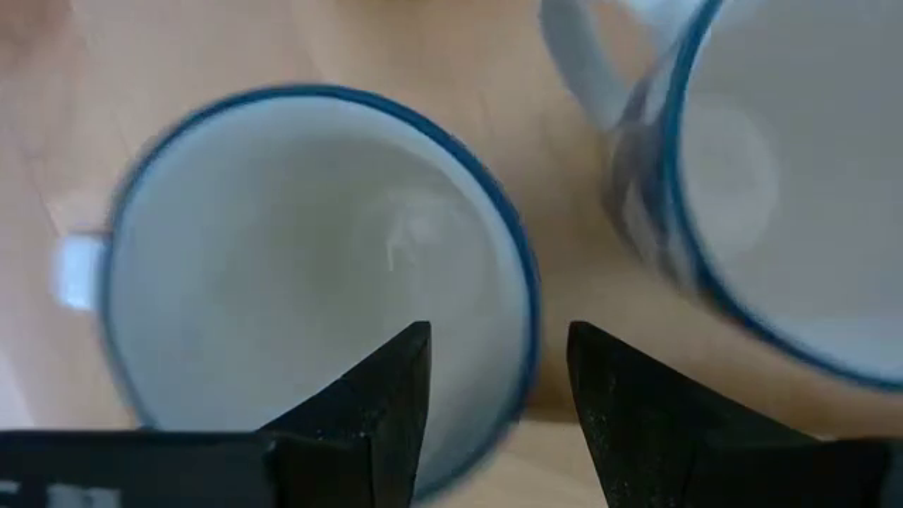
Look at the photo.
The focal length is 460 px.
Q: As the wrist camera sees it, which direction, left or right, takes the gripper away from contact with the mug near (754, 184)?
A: left
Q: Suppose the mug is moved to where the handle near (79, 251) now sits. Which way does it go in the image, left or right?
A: left
